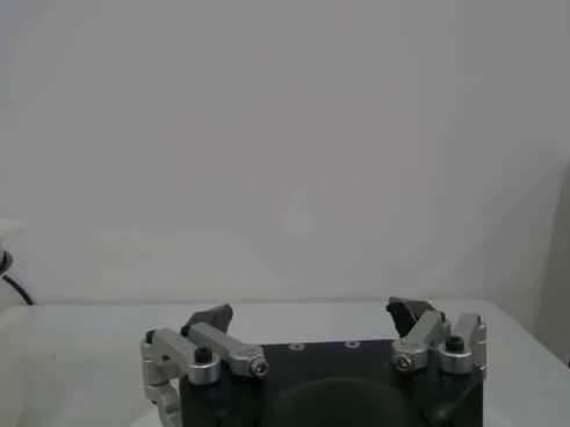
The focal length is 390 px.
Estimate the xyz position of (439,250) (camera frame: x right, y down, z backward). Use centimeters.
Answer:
(22.6, 5.4, -55.8)

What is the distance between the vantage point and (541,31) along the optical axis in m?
0.480

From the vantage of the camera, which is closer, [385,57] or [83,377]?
[83,377]

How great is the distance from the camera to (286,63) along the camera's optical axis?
19.96 inches

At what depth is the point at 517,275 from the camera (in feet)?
1.836

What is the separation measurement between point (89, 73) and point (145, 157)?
0.130 metres

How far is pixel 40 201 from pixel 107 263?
0.132m

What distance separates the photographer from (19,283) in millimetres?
603

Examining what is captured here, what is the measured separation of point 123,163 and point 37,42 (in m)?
0.189

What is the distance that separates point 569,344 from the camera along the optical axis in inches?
22.58

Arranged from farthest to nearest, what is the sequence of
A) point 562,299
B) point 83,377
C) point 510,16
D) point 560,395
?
point 562,299
point 510,16
point 83,377
point 560,395

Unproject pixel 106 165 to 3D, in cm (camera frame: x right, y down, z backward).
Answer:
(-25.5, -6.8, -55.2)

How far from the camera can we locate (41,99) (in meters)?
0.535

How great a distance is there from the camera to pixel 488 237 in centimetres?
54.9

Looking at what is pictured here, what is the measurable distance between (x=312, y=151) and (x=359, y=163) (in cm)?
6.6

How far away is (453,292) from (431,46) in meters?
0.350

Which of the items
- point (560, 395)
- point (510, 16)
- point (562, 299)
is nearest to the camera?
point (560, 395)

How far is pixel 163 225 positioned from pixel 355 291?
0.304 m

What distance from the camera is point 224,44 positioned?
50.6 cm

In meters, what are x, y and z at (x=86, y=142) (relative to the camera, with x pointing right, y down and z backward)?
(-0.279, -0.100, -0.546)

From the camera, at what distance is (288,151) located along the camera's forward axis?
535 millimetres

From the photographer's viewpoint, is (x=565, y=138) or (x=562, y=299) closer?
(x=565, y=138)

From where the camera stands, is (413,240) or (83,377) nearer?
(83,377)
